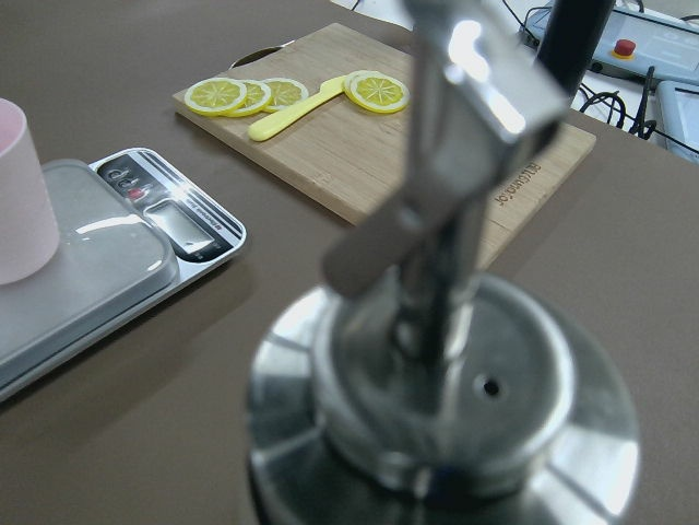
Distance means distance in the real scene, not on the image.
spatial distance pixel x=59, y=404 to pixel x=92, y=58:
0.41 m
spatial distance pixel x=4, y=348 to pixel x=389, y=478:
0.25 m
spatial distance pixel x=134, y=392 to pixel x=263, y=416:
0.20 m
